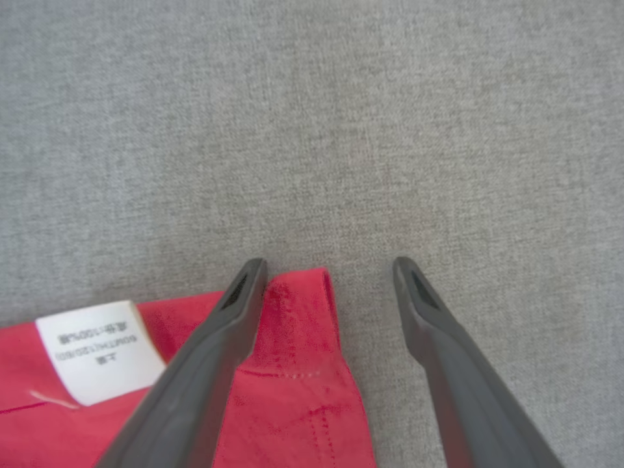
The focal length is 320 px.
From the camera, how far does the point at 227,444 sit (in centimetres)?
10.1

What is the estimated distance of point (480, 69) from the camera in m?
0.09

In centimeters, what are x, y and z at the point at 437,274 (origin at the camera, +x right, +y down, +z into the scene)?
(3.9, 1.3, 9.7)

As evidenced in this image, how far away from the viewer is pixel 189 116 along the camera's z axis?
0.10 m

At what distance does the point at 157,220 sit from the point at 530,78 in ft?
0.40

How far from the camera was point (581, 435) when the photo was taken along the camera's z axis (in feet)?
0.33

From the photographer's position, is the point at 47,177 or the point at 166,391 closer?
the point at 166,391

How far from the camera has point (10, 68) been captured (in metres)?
0.10

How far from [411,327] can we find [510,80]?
0.08 m

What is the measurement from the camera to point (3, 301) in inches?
4.21

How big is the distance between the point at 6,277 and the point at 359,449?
0.12 m

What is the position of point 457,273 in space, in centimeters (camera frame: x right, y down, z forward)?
(4.6, 1.2, 9.7)

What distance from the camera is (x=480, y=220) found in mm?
96

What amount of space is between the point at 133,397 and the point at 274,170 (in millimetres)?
79

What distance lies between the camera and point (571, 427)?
100mm

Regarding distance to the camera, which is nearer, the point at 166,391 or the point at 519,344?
the point at 166,391

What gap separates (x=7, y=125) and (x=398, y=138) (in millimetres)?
122

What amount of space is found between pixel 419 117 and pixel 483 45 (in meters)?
0.03

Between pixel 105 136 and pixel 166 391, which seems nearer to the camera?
pixel 166 391

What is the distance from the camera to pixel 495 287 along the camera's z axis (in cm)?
9.7

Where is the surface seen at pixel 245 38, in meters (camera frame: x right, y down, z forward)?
(-0.020, -0.059, 0.098)
